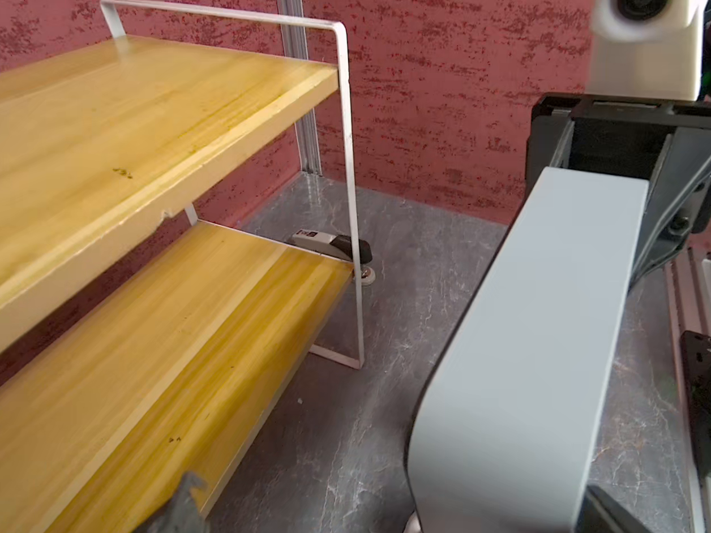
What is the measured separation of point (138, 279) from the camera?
38.7cm

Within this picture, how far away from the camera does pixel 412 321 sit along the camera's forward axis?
546 mm

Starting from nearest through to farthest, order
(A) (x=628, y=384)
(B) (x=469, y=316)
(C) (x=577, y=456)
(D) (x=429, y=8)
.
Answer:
(C) (x=577, y=456)
(B) (x=469, y=316)
(A) (x=628, y=384)
(D) (x=429, y=8)

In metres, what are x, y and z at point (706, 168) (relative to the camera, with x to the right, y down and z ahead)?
(0.156, -0.041, 0.159)

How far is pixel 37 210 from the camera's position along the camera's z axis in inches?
6.19

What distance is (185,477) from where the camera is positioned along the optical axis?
23.6cm

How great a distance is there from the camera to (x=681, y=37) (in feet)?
0.519

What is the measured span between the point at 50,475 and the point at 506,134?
2.374ft

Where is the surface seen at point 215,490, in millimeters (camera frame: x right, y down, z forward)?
(-89, 135, 245)

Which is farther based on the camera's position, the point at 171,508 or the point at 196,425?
the point at 196,425

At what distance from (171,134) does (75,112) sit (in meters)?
0.067

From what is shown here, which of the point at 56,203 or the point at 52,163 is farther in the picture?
the point at 52,163

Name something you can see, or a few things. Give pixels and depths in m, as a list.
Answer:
- stapler (330, 241): 0.606 m
- grey casing (525, 365): 0.096 m

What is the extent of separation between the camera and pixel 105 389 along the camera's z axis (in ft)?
0.985

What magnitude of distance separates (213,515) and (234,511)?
0.064 feet

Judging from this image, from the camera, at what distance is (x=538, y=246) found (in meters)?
0.125

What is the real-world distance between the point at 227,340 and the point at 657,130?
318mm

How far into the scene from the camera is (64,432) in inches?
10.89
